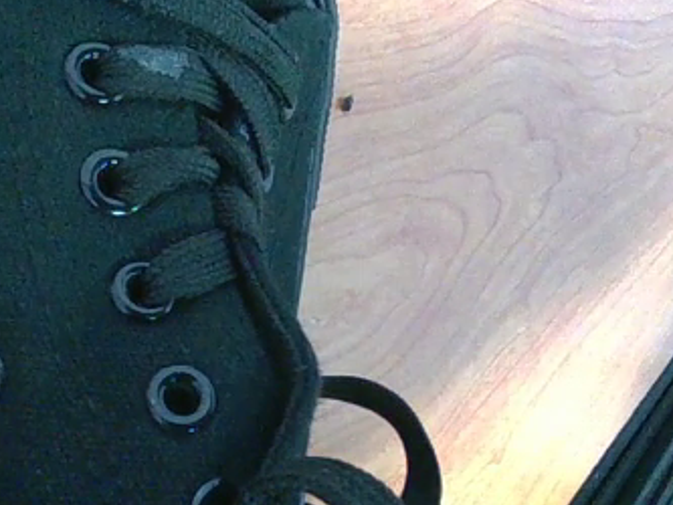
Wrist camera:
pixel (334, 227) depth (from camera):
22.5 cm
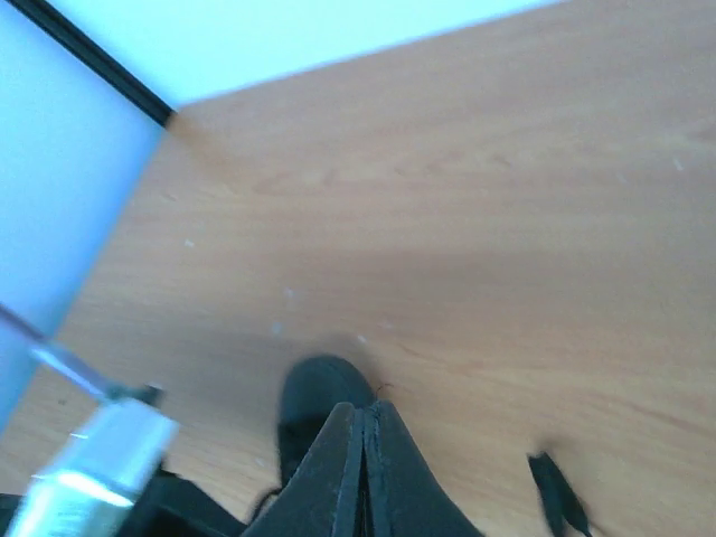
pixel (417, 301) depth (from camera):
36.7 cm
